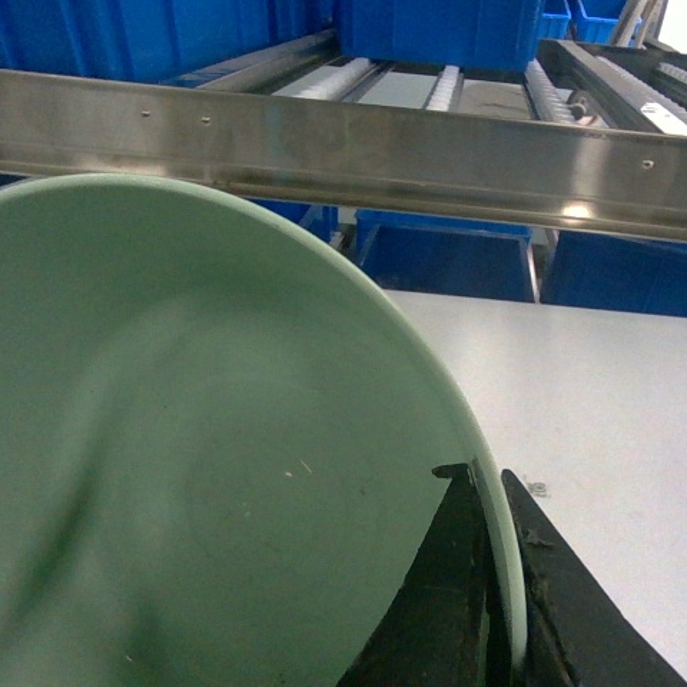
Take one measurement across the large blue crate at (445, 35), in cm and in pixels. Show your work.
Actual size ≈ 31.8 cm
Edge pixels: (339, 35), (536, 35)
Apparent size = 536 - 339 = 197 px
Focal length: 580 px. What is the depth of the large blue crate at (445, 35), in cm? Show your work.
Depth = focal length · actual size / apparent size = 580 · 31.8 / 197 = 93.6 cm
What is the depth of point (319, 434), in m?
0.12
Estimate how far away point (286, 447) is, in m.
0.12
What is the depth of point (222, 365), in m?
0.12
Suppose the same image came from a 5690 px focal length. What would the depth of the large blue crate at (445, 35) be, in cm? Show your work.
Depth = focal length · actual size / apparent size = 5690 · 31.8 / 197 = 918.5 cm
